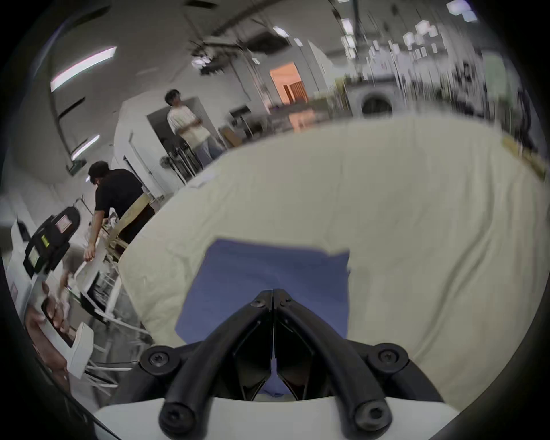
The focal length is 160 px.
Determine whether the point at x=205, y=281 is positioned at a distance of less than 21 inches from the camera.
Yes

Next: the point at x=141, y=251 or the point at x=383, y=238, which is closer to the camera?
The point at x=383, y=238

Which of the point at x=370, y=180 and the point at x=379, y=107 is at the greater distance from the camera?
The point at x=379, y=107

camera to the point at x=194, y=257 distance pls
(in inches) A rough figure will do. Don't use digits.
Thirteen inches

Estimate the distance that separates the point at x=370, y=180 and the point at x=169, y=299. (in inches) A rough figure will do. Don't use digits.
Eighteen inches

